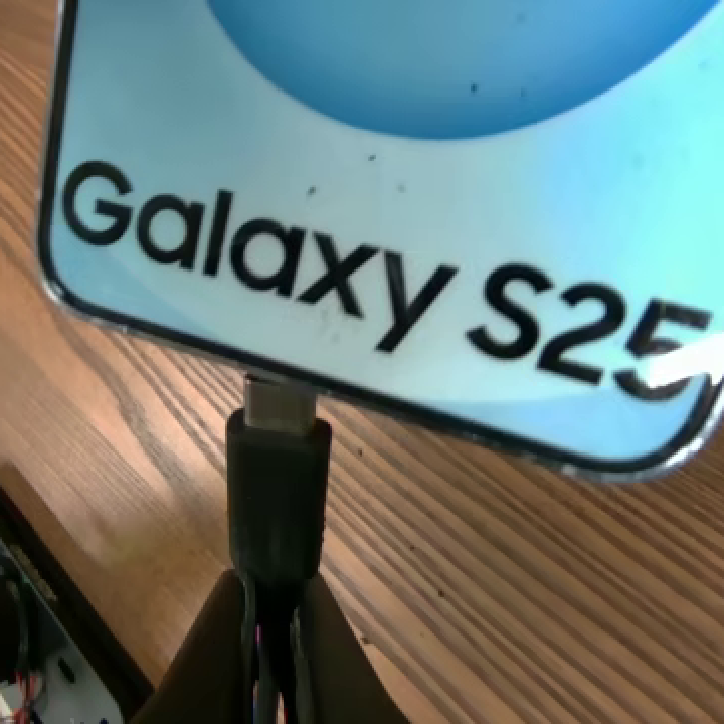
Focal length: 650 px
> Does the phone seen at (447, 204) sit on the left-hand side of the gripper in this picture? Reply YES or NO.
NO
